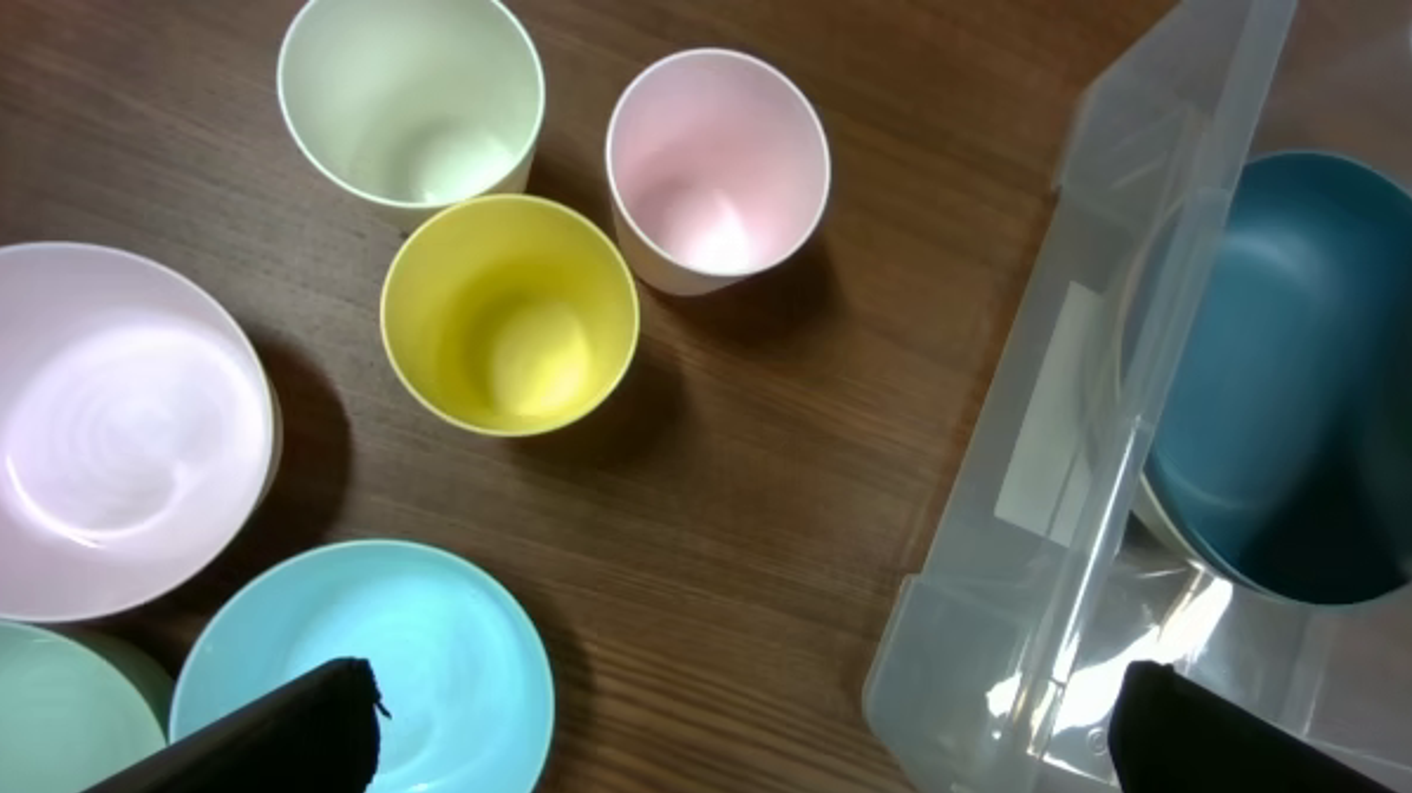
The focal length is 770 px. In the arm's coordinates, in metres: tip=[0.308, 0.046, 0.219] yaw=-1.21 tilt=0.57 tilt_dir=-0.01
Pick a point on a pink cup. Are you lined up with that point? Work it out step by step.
Pink cup: pixel (718, 164)
Going straight down, the gripper lands at: (623, 543)
Error right in the picture ≈ 0.035 m
Error up in the picture ≈ 0.159 m
Picture right, in the arm's axes = (cos(yaw), sin(yaw)) = (cos(-1.21), sin(-1.21)) = (0.353, -0.936)
Picture up, in the arm's axes = (-sin(yaw), cos(yaw)) = (0.936, 0.353)
Move = error right × picture right + error up × picture up = 0.035 × (0.353, -0.936) + 0.159 × (0.936, 0.353) = (0.161, 0.023) m
Target = tip + move = (0.308, 0.046) + (0.161, 0.023) = (0.469, 0.069) m
Distance to move = √(0.161² + 0.023²) = 0.163 m
Lined up (within 0.02 m)? 0.163 ≥ 0.02, so no
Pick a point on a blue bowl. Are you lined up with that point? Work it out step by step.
Blue bowl: pixel (383, 600)
Going straight down, the gripper lands at: (623, 543)
Error right in the picture ≈ -0.093 m
Error up in the picture ≈ -0.020 m
Picture right, in the arm's axes = (cos(yaw), sin(yaw)) = (cos(-1.21), sin(-1.21)) = (0.353, -0.936)
Picture up, in the arm's axes = (-sin(yaw), cos(yaw)) = (0.936, 0.353)
Move = error right × picture right + error up × picture up = -0.093 × (0.353, -0.936) + (-0.020) × (0.936, 0.353) = (-0.052, 0.080) m
Target = tip + move = (0.308, 0.046) + (-0.052, 0.080) = (0.256, 0.126) m
Distance to move = √((-0.052)² + 0.080²) = 0.095 m
Lined up (within 0.02 m)? 0.095 ≥ 0.02, so no
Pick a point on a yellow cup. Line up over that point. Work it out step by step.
Yellow cup: pixel (508, 298)
Going straight down, the gripper lands at: (623, 543)
Error right in the picture ≈ -0.049 m
Error up in the picture ≈ 0.100 m
Picture right, in the arm's axes = (cos(yaw), sin(yaw)) = (cos(-1.21), sin(-1.21)) = (0.353, -0.936)
Picture up, in the arm's axes = (-sin(yaw), cos(yaw)) = (0.936, 0.353)
Move = error right × picture right + error up × picture up = -0.049 × (0.353, -0.936) + 0.100 × (0.936, 0.353) = (0.076, 0.081) m
Target = tip + move = (0.308, 0.046) + (0.076, 0.081) = (0.384, 0.127) m
Distance to move = √(0.076² + 0.081²) = 0.111 m
Lined up before the move (within 0.02 m)? 0.111 ≥ 0.02, so no
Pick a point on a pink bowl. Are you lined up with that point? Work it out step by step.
Pink bowl: pixel (131, 390)
Going straight down, the gripper lands at: (623, 543)
Error right in the picture ≈ -0.183 m
Error up in the picture ≈ 0.058 m
Picture right, in the arm's axes = (cos(yaw), sin(yaw)) = (cos(-1.21), sin(-1.21)) = (0.353, -0.936)
Picture up, in the arm's axes = (-sin(yaw), cos(yaw)) = (0.936, 0.353)
Move = error right × picture right + error up × picture up = -0.183 × (0.353, -0.936) + 0.058 × (0.936, 0.353) = (-0.010, 0.192) m
Target = tip + move = (0.308, 0.046) + (-0.010, 0.192) = (0.298, 0.238) m
Distance to move = √((-0.010)² + 0.192²) = 0.192 m
Lined up (within 0.02 m)? 0.192 ≥ 0.02, so no
